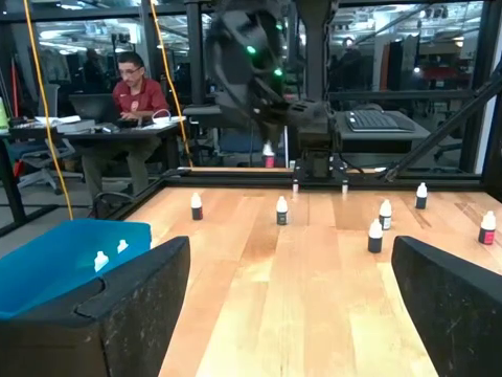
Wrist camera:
<question>Under 70 cm from my fingertips to the white cap at [377, 226]?
[A] Yes
[B] No</question>
<answer>[A] Yes</answer>
<question>Under 20 cm from my fingertips to the tiny white-capped plastic bottle at [101, 260]?
[A] No
[B] Yes</question>
<answer>[A] No</answer>
